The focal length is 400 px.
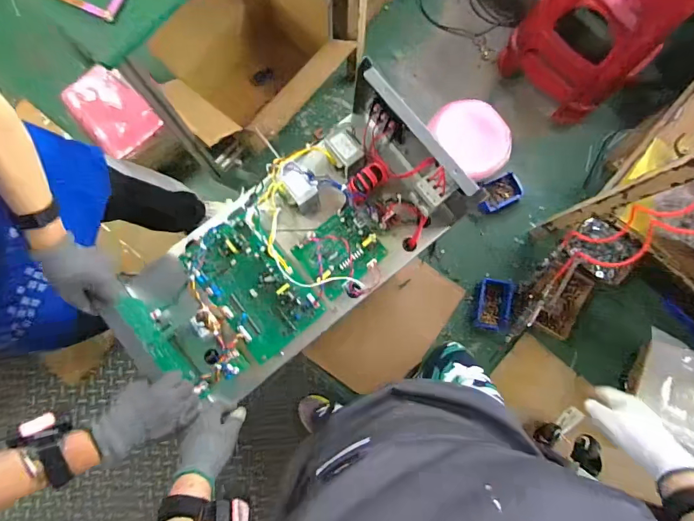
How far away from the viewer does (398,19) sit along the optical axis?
5.093ft

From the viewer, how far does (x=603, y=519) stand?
0.239 meters

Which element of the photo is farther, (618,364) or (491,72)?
(491,72)

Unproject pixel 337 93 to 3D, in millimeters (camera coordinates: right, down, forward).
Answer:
(-35, -613, 1464)

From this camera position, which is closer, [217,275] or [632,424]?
[632,424]

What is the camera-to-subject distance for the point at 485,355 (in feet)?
4.391

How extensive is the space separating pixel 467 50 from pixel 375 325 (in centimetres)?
109.2

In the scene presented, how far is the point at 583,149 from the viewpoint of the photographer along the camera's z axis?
1.472 metres

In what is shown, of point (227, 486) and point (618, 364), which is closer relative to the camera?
point (227, 486)

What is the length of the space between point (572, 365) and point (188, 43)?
5.316 ft

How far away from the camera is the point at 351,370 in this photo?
1.343 metres

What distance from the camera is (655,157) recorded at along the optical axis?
1.049 metres

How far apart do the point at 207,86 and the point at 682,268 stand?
151.4 centimetres

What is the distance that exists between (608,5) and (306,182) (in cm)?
101.1

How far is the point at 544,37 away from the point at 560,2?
0.106m

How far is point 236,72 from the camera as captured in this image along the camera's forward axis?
138.4 centimetres

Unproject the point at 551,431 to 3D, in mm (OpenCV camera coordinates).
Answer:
(652, 547, 1274)

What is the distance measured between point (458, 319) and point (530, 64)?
92.1 cm

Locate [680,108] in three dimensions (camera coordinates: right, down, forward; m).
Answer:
(0.969, -0.442, 1.160)

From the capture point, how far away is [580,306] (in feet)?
4.462

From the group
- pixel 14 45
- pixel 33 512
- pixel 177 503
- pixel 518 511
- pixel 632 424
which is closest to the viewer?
pixel 518 511

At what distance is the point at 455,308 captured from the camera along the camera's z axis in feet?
4.410

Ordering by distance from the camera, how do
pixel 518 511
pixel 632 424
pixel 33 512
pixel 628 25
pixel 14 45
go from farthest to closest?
1. pixel 14 45
2. pixel 33 512
3. pixel 628 25
4. pixel 632 424
5. pixel 518 511
